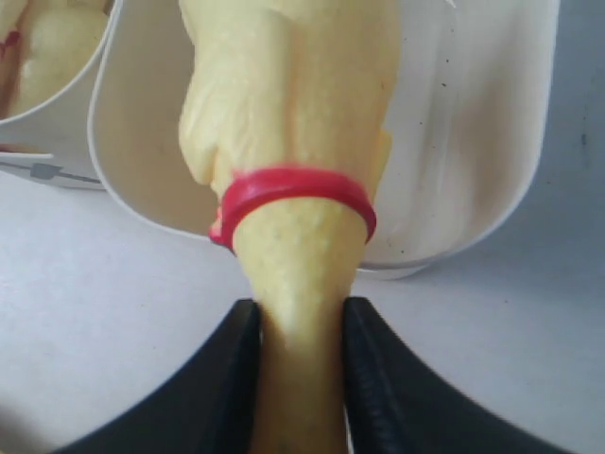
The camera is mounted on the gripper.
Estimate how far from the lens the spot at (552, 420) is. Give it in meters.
0.268
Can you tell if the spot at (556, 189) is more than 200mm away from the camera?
Yes
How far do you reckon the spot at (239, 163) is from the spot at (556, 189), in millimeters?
264
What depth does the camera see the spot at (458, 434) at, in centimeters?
6.2
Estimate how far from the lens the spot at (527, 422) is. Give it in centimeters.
27.0
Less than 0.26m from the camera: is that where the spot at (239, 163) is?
Yes
